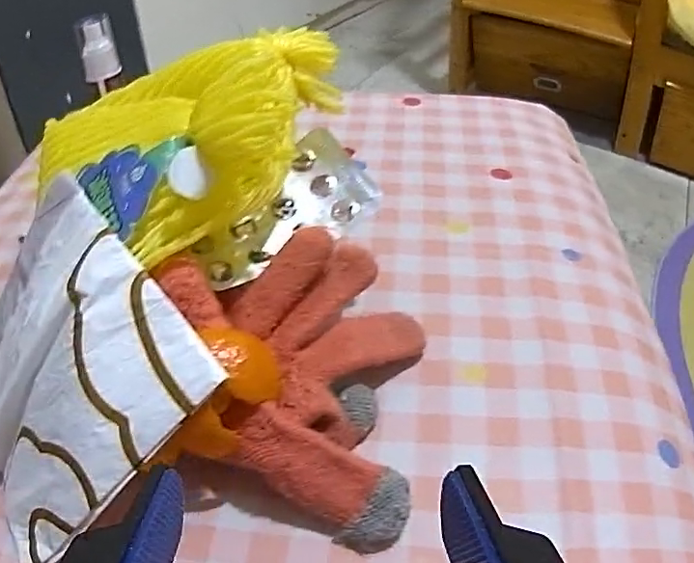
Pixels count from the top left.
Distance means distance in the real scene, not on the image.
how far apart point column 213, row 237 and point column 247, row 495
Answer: approximately 10.4 centimeters
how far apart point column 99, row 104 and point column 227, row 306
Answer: approximately 15.0 centimeters
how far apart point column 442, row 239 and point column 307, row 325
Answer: approximately 12.5 centimeters
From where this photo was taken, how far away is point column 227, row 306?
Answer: approximately 24.6 centimeters
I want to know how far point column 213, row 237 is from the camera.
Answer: approximately 23.9 centimeters
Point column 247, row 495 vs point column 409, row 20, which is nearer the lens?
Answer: point column 247, row 495
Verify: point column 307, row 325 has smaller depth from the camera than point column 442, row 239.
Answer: yes
